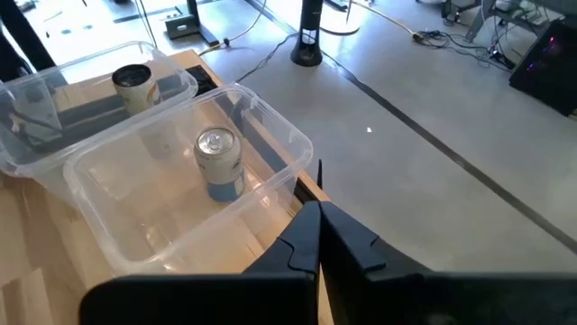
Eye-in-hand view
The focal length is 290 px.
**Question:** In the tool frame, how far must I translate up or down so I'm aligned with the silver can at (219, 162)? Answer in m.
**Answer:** Down: 0.087 m.

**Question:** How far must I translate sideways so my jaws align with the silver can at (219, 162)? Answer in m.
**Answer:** Left: 0.115 m.

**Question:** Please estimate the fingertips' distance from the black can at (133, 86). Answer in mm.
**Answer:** ~422 mm.

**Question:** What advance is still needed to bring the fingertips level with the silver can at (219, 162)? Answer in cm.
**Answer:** ~28.4 cm.

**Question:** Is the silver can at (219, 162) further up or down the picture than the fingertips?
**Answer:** Up.

